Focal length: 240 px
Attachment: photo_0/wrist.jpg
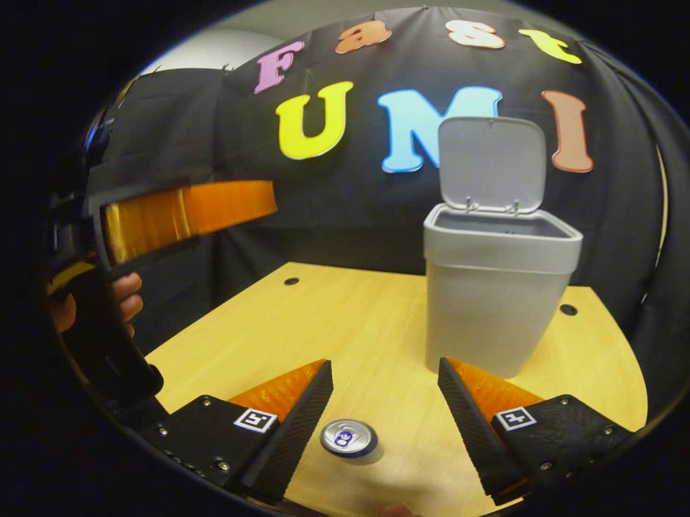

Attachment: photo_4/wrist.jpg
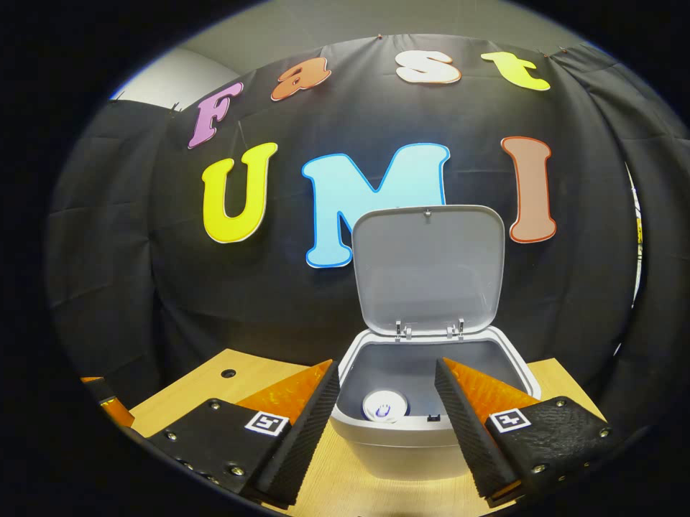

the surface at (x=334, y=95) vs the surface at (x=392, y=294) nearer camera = the surface at (x=392, y=294)
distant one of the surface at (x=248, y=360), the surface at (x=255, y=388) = the surface at (x=248, y=360)
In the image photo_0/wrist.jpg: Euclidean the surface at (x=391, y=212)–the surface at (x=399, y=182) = 0.102 m
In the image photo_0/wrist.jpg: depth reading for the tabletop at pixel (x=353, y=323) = 0.497 m
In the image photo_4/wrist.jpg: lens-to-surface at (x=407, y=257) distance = 0.269 m
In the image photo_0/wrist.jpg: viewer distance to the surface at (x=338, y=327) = 0.492 m
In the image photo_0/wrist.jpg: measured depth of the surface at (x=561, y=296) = 0.182 m
